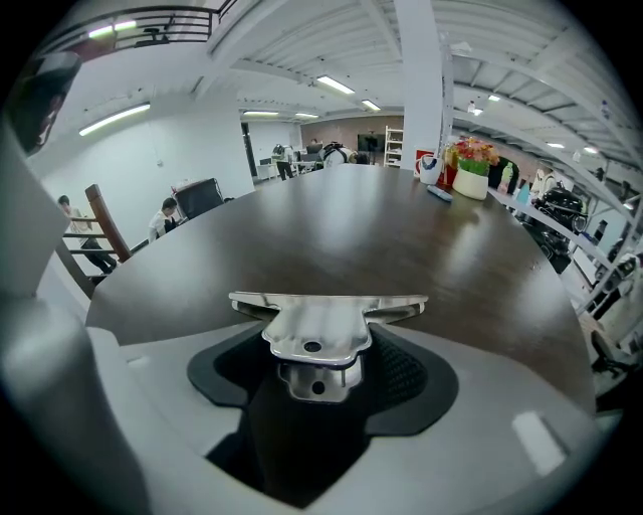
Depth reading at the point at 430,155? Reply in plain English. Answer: The camera is 433 mm from the point at 430,155.
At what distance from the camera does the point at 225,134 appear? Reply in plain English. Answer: Roughly 2361 mm.
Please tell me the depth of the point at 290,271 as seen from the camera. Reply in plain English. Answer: It's 160 mm away.
